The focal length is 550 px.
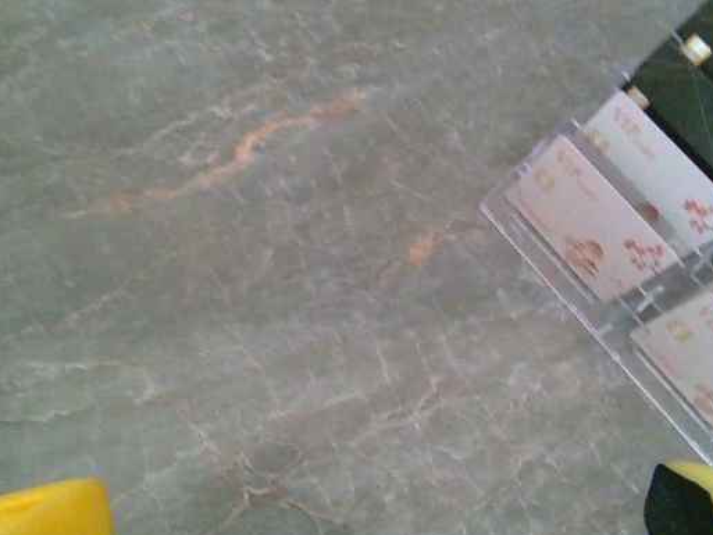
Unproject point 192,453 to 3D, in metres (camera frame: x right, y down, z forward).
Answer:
(-0.076, 0.087, 0.253)

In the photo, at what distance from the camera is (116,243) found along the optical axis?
283 mm

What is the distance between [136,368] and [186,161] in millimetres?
115

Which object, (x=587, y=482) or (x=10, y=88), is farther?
(x=10, y=88)

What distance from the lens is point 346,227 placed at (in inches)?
11.96

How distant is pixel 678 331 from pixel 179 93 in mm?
303

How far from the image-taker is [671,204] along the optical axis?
27.1 cm

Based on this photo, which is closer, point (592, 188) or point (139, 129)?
point (592, 188)

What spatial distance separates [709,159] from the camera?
0.259m

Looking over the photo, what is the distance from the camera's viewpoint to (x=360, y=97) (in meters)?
0.335

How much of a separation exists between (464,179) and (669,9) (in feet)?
0.751

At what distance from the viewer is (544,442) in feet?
0.911

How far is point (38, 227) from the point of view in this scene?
280 mm

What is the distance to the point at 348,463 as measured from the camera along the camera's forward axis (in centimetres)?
26.1

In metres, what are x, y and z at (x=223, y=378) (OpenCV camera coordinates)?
(-0.065, 0.055, 0.267)

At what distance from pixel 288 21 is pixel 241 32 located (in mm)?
31

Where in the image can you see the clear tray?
(584, 323)

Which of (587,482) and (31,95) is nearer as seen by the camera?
(587,482)
